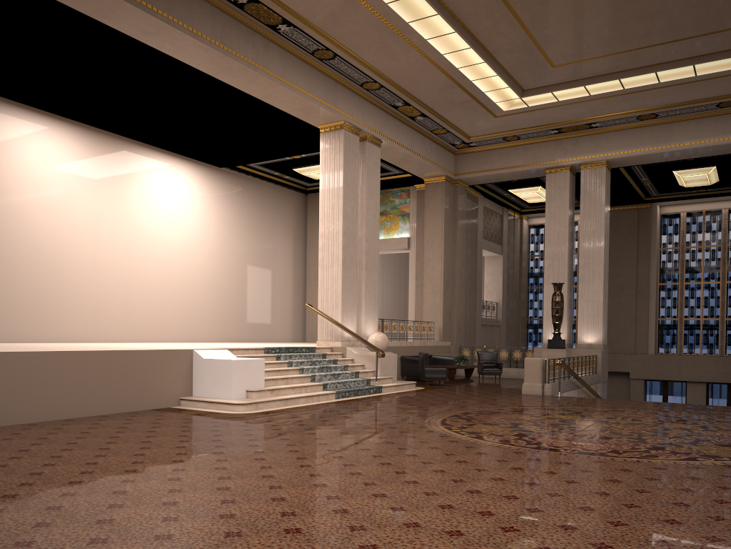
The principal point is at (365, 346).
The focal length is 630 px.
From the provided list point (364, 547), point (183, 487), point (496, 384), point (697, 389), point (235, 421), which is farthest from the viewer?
point (697, 389)

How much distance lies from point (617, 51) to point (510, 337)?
1344 centimetres

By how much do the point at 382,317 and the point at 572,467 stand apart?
22102 mm

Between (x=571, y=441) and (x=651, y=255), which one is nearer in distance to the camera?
(x=571, y=441)

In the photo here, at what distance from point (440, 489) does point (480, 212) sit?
61.6ft

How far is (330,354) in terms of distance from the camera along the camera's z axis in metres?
14.7

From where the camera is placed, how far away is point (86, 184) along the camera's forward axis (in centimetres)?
1555

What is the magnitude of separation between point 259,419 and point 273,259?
43.4ft

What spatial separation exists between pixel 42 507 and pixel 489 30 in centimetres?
1215

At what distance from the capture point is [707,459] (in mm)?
6636

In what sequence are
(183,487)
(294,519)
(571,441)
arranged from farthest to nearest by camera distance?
(571,441)
(183,487)
(294,519)

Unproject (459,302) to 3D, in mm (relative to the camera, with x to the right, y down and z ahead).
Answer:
(3092, -1473, 20719)

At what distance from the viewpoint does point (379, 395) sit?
517 inches

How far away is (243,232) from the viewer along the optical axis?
2033cm

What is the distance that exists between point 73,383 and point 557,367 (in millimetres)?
10125

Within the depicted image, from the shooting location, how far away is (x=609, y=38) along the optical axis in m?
13.0

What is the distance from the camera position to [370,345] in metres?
13.9

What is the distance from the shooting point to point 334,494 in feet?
16.1

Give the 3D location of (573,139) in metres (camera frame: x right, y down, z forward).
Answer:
(6.07, -6.06, 18.36)

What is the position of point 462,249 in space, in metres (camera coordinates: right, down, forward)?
(3.20, -3.21, 20.82)

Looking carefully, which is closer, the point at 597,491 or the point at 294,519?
the point at 294,519

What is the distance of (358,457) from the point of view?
21.1 feet
